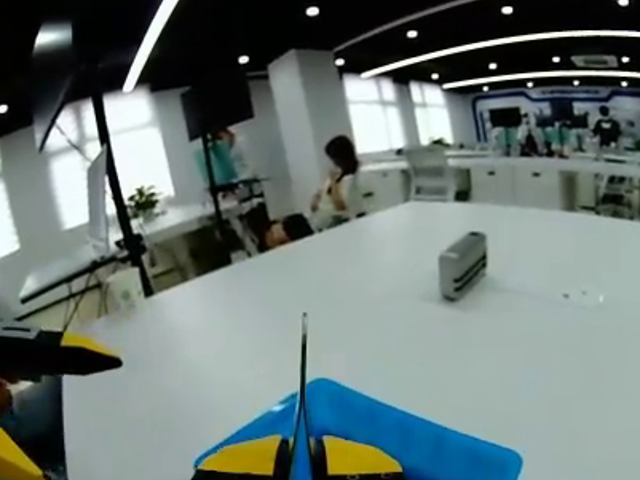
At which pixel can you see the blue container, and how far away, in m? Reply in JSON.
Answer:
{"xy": [468, 472], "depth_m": 0.152}

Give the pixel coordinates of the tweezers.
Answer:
[302, 394]

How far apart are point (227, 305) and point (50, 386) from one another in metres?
0.61

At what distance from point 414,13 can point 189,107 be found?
9.639ft

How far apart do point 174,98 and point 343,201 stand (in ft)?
10.39

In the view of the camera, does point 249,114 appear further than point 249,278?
Yes

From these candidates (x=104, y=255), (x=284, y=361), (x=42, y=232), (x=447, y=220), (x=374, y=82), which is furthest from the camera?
(x=374, y=82)

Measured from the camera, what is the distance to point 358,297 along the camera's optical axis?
1.638ft

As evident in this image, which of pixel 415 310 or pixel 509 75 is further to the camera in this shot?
pixel 509 75

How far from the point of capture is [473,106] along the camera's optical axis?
6.09m

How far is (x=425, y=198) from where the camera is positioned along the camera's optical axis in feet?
9.80

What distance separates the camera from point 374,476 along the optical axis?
0.07 m

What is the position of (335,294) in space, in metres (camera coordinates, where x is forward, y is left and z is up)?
(0.523, -0.025, -0.085)

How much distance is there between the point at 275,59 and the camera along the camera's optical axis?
14.813 ft

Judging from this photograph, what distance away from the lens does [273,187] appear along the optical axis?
477.8 cm

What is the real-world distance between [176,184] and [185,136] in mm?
672

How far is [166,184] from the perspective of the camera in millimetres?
3980

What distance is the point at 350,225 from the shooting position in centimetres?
98.2

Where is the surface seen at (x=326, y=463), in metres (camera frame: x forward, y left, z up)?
(0.077, -0.003, -0.060)
